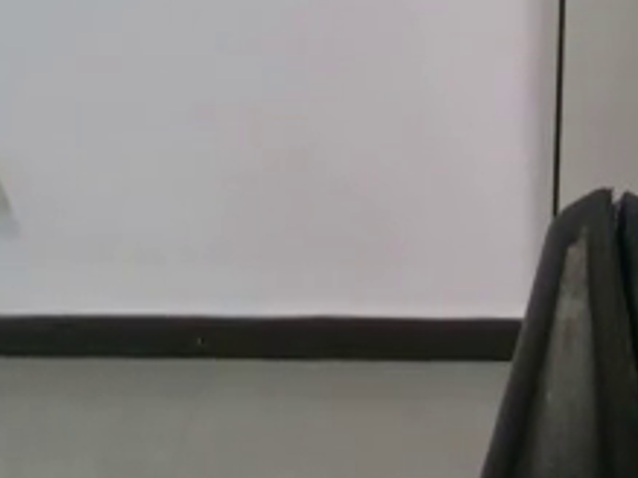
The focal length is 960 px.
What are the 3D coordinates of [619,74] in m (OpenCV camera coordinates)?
(0.152, -0.085, 0.474)

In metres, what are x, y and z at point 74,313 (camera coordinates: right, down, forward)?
(-0.258, 0.082, 1.134)

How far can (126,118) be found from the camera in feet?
3.059

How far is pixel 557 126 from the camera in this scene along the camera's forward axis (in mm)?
501

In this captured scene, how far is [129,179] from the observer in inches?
38.76

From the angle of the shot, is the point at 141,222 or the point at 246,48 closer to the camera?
the point at 246,48

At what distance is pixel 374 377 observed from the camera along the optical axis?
3.569 ft

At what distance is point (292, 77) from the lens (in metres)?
0.868

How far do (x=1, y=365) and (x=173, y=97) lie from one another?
452 millimetres

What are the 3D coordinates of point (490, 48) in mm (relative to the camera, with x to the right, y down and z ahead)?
(146, -163, 810)

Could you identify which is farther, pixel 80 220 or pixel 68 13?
pixel 80 220

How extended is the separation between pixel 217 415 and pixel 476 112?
457 mm

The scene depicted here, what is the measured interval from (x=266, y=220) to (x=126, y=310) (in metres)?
0.220

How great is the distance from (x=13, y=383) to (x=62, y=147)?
33.4 centimetres

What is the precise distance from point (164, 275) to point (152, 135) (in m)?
0.187

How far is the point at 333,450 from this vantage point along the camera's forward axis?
1.034 m

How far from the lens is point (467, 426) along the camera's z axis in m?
1.016

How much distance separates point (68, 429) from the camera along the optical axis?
111.3cm

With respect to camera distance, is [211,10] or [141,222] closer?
[211,10]

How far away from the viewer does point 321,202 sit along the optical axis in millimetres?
965

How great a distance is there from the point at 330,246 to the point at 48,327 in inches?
13.82
